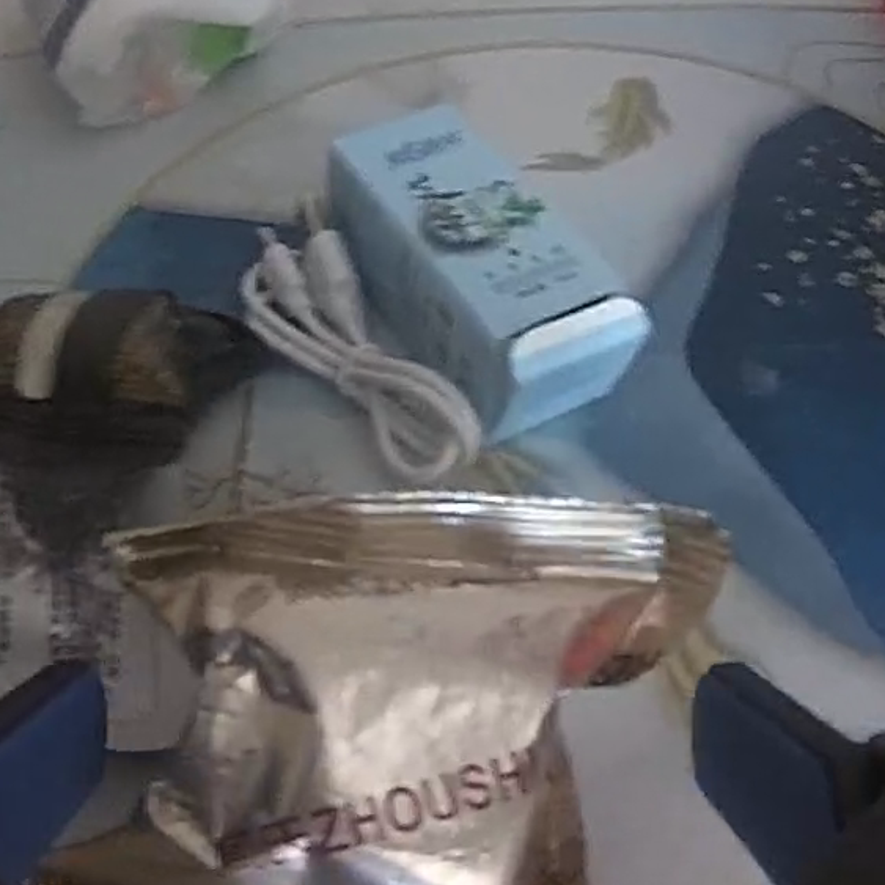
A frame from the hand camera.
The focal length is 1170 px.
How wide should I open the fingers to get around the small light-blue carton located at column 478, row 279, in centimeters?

4.2 centimeters.

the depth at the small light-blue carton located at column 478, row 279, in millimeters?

219 millimeters.

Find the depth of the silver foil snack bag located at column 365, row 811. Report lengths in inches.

5.1 inches.

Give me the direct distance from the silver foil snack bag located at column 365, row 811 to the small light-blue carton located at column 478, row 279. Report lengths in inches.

4.6 inches.

